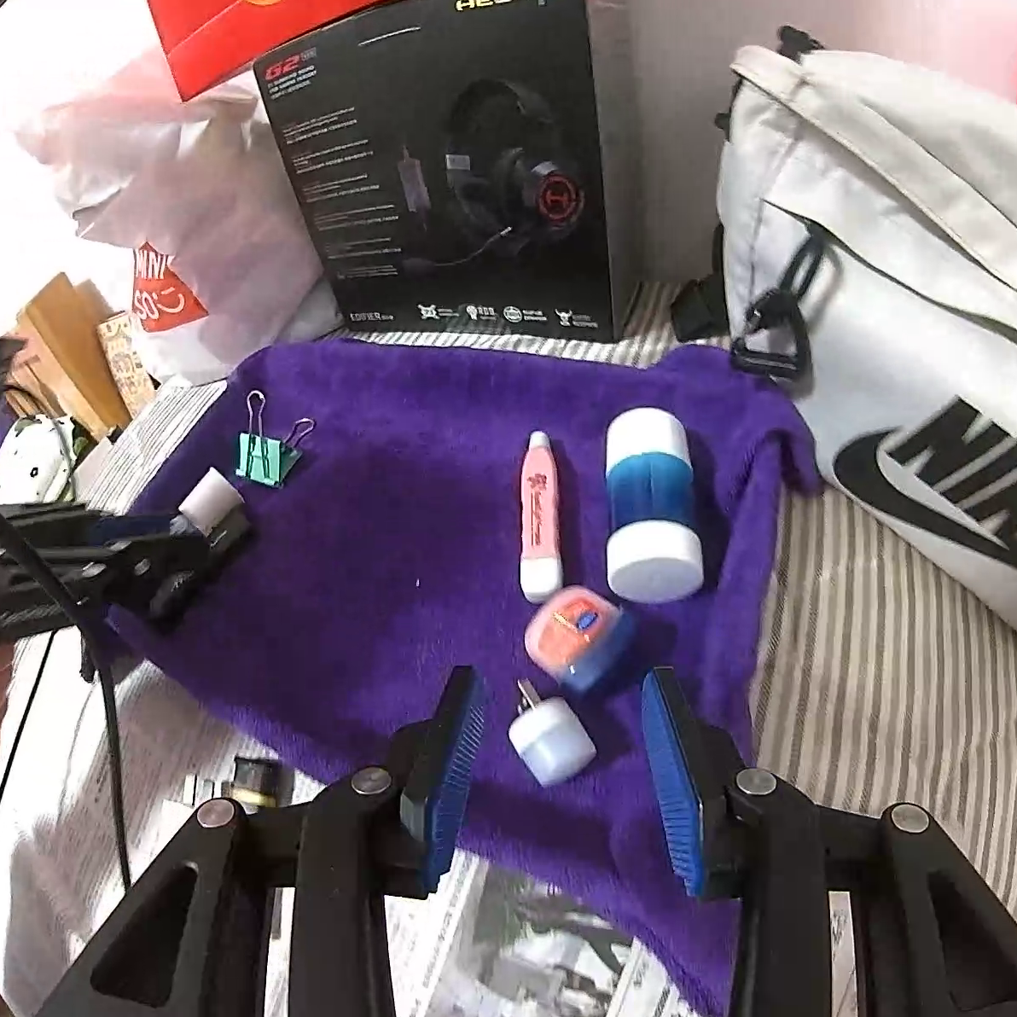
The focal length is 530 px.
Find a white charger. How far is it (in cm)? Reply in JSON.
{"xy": [549, 740], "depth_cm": 16.0}
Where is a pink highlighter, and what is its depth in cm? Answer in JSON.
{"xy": [540, 562], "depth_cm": 20.9}
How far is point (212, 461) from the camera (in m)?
0.278
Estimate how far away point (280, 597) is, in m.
0.229
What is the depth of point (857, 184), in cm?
13.6
